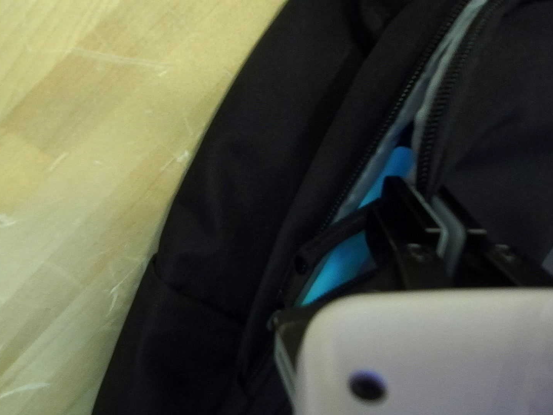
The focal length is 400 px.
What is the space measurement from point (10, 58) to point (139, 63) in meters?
0.048

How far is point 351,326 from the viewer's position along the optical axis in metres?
0.084

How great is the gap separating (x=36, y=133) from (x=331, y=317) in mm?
138

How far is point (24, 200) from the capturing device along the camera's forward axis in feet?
0.538

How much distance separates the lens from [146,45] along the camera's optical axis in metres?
0.166

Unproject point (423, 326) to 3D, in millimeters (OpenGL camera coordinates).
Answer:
(29, -24, -83)

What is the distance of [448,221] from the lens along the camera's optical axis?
139 millimetres

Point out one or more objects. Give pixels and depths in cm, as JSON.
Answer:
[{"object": "backpack", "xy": [221, 223], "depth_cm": 20.8}]

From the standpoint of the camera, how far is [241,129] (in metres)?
0.198

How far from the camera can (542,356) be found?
2.88 inches

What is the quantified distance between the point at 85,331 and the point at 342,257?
15.0cm

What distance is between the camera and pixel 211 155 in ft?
0.655

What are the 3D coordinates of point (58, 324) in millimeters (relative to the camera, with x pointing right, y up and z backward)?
(-113, -61, -204)

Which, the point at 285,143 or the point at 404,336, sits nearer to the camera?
the point at 404,336

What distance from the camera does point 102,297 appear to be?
21.3cm

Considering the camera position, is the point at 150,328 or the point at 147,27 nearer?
the point at 147,27

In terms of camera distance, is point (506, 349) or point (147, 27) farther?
point (147, 27)

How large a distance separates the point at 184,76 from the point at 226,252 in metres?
0.091
